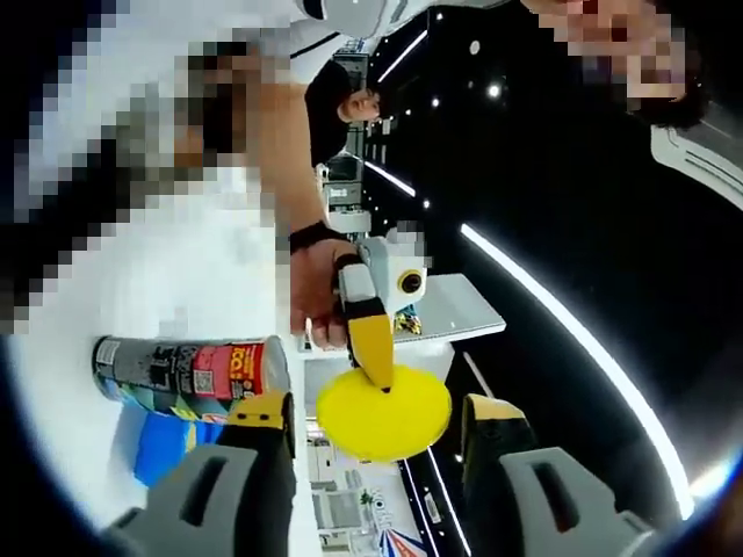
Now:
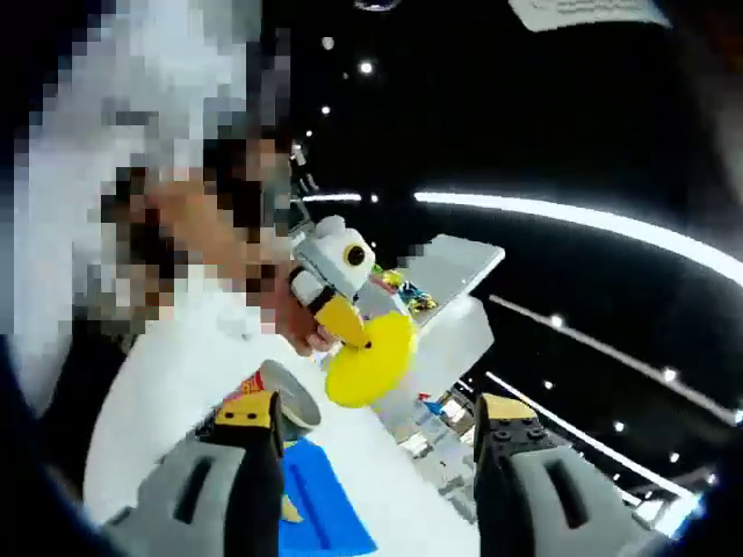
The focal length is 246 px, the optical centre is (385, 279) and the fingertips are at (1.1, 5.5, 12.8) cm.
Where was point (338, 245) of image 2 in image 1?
[403, 261]
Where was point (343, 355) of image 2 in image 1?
[351, 378]
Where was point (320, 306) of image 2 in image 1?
[361, 316]
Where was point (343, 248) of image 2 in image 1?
[405, 268]
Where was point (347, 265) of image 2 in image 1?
[398, 287]
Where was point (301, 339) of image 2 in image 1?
[303, 321]
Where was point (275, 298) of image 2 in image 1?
[305, 265]
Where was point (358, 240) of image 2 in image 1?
[421, 269]
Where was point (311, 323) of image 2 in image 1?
[321, 309]
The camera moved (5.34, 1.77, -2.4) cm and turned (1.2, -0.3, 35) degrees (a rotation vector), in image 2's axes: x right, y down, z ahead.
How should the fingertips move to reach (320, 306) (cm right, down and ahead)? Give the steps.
In image 1: (361, 316)
Lens distortion: small
Corrected for the turn = (361, 316) rotated by (-1.2, 0.3, -35) degrees = (389, 328)
Disparity in x = 389 - 320 = 69 px
Pixels from centre = 389 - 385 = 4 px
Depth = (focal length × move right - pixels from centre × move ahead) / disparity = (246 × 5.34 - 4 × (-2.4)) / 69 = (1313.64 - (-9.6)) / 69 = 1323.24 / 69 = 19.2 cm
Right of the camera ≈ -5.2 cm
Down from the camera ≈ 2.2 cm
Offset = (right, down, depth) - fingertips = (-5.2, 2.2, 19.2) - (1.1, 5.5, 12.8) = (-6.3, -3.3, 6.4) cm
Between the fingers? no
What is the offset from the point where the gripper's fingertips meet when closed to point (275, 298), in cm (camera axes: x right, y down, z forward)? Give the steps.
In image 1: (305, 265)
Lens distortion: too large to triangulate
Estimated depth ≈ 25.8 cm
Right of the camera ≈ -12.4 cm
Down from the camera ≈ 2.2 cm
Offset = (right, down, depth) - fingertips = (-12.4, 2.2, 25.8) - (1.1, 5.5, 12.8) = (-13.5, -3.3, 13.0) cm
Between the fingers? no
